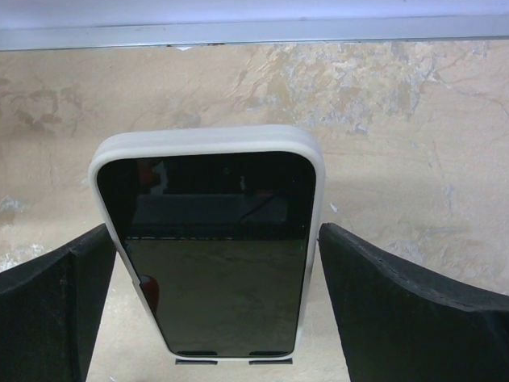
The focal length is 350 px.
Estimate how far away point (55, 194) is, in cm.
28.3
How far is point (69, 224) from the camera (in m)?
0.28
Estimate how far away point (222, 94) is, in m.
0.29
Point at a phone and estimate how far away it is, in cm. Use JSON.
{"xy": [208, 192], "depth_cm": 11.2}
